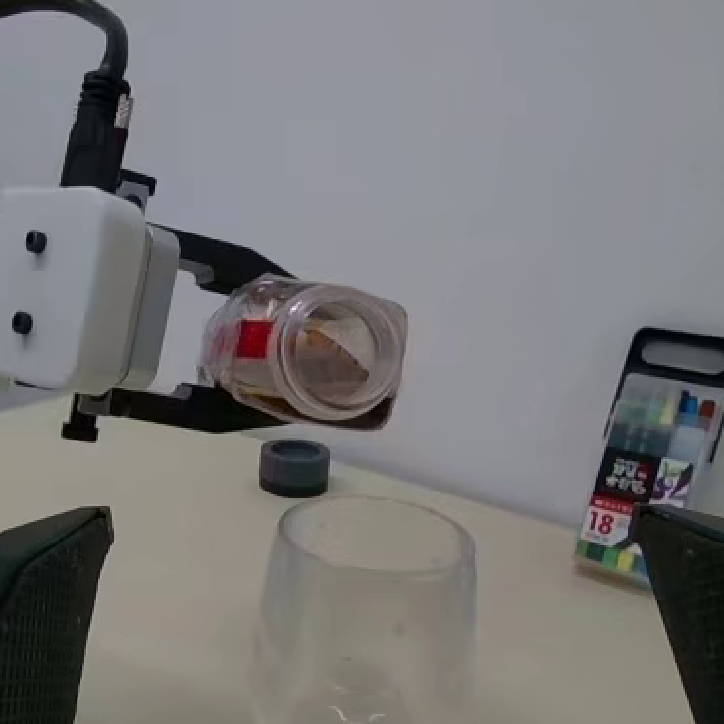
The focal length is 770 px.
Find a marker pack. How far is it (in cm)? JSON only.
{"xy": [654, 465], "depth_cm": 56.0}
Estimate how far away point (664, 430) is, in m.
0.566
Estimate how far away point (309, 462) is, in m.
0.669
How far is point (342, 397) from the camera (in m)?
0.224
